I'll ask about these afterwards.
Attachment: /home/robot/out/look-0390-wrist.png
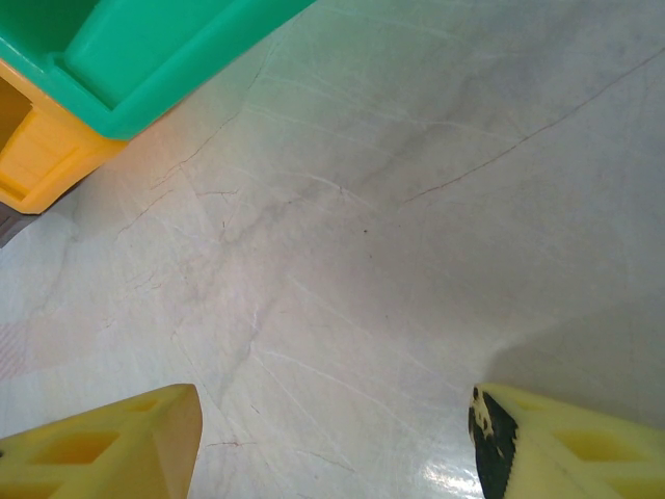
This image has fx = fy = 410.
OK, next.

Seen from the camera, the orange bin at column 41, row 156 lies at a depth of 0.169 meters.
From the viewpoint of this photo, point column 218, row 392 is 0.170 meters away.
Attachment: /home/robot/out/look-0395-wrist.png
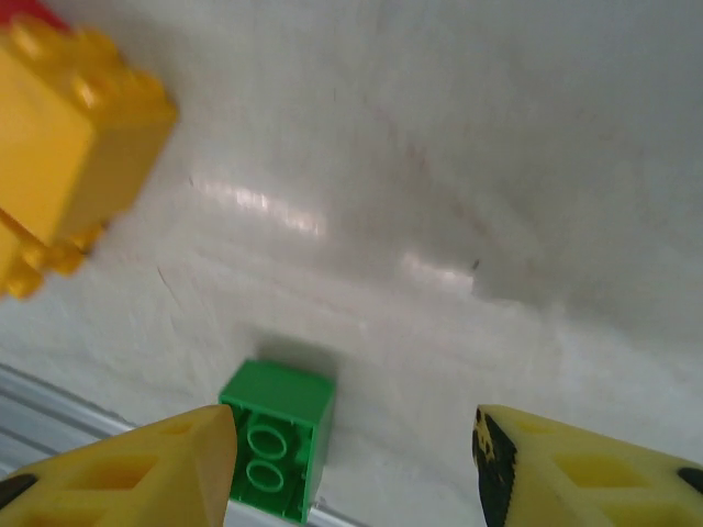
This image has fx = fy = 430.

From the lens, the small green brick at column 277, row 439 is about 0.138 meters away.
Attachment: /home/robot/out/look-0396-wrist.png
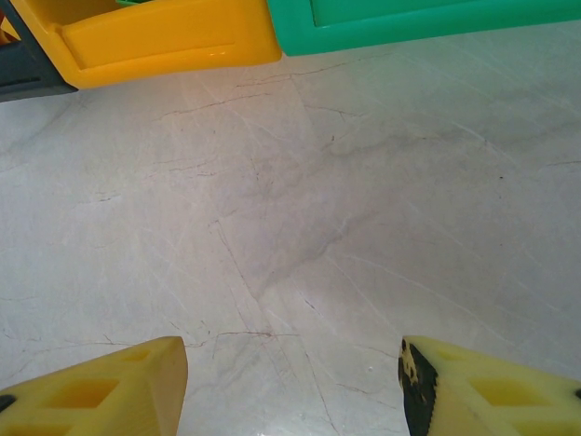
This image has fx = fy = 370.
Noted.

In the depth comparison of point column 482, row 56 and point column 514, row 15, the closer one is point column 514, row 15.
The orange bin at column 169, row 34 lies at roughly 0.154 meters from the camera.
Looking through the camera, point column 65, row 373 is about 0.070 meters away.
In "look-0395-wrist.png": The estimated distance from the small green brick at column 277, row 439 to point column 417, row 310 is 0.062 meters.
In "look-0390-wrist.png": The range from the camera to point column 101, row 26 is 0.104 meters.
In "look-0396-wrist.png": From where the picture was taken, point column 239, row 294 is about 0.167 meters away.
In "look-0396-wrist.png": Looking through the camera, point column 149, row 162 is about 0.199 meters away.
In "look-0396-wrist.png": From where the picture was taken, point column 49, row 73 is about 0.185 meters away.
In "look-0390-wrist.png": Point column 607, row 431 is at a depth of 0.068 meters.
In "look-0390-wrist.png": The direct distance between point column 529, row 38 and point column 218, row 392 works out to 0.160 meters.
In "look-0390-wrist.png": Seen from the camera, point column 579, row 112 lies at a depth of 0.076 meters.
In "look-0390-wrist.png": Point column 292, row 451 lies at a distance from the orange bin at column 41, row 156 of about 0.156 meters.
